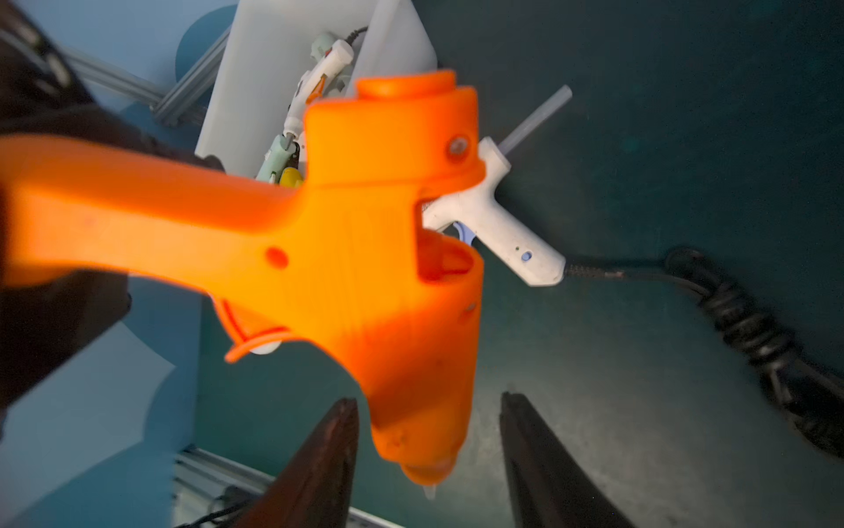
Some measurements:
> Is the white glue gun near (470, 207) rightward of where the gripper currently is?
Yes
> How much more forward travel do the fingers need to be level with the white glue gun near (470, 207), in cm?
The approach-axis offset between the TCP and the white glue gun near (470, 207) is 21.3 cm.
